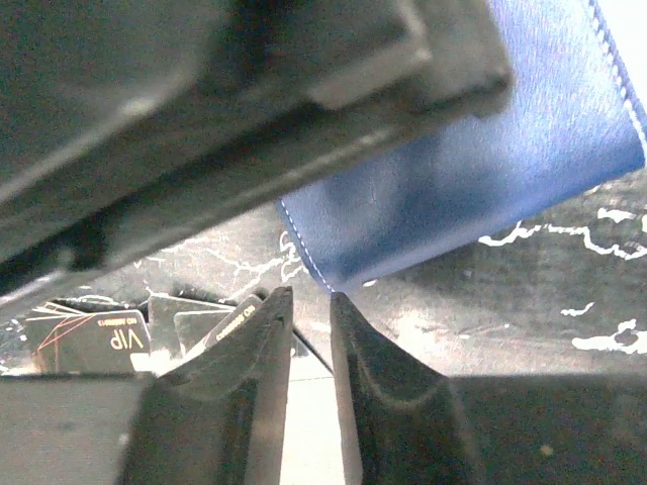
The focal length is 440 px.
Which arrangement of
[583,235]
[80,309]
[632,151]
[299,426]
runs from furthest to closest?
[80,309], [299,426], [583,235], [632,151]

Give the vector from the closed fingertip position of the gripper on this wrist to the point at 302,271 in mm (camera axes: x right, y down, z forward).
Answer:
(-3, -8, 25)

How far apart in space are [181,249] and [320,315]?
69 mm

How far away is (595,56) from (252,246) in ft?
0.422

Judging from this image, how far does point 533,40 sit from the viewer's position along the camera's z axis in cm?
11.4

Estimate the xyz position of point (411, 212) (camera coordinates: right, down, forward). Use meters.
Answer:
(0.028, -0.009, 0.137)

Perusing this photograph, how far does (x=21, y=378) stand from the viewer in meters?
0.033

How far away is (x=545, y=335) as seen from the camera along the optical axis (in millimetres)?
149

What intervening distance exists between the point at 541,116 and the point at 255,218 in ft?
0.347

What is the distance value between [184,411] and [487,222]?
112 mm

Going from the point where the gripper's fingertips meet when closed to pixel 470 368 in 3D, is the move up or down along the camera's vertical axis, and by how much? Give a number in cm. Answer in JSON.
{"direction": "down", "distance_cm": 2.7}

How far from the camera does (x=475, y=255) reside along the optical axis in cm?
14.9

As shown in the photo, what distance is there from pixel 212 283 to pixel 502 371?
122 mm

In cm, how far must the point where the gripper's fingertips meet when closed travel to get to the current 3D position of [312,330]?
3.6

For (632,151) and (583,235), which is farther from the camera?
(583,235)

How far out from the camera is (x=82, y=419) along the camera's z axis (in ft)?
0.101

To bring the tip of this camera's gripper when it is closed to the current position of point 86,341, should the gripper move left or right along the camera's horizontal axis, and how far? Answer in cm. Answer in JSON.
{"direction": "left", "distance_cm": 11.8}

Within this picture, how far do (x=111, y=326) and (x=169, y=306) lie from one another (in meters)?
0.037

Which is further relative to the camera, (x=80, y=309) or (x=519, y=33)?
(x=80, y=309)

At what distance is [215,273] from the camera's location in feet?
0.621

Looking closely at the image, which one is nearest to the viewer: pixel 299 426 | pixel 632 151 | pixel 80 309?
pixel 632 151

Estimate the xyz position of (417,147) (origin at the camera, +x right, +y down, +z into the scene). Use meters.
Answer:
(0.028, -0.028, 0.131)

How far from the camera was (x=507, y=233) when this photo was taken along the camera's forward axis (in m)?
0.144

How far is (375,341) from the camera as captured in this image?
3.82 inches

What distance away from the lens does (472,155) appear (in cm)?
12.7

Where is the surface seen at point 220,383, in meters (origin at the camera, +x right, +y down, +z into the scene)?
(-0.017, 0.023, 0.072)
